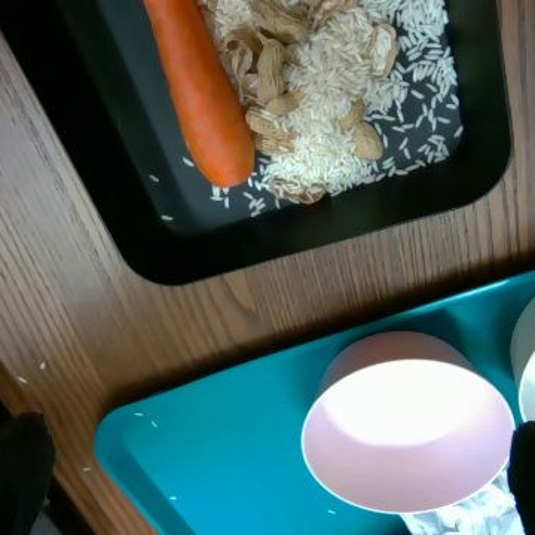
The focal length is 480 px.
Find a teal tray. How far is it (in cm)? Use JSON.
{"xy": [199, 445], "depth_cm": 34.9}
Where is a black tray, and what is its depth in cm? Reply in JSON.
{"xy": [80, 42], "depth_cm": 22.7}
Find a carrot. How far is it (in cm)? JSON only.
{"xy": [210, 112], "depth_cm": 21.6}
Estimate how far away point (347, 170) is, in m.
0.247
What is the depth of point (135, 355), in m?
0.319
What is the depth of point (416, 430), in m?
0.322
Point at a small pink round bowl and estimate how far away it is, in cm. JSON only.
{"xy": [407, 424], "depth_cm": 32.2}
